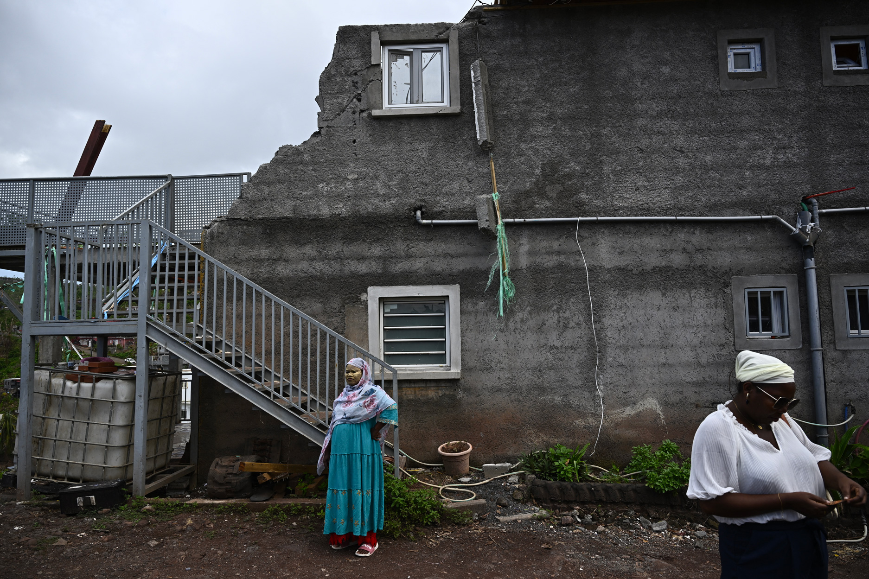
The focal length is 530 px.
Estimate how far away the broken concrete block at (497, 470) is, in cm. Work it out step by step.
Edges: (482, 468), (512, 467)
True size ~ 36.1 cm
Size in the image = sqrt((512 - 482)**2 + (468 - 467)**2) = 30 px
Depth = focal length * true size / size in the image = 530 * 36.1 / 30 = 637.8 cm
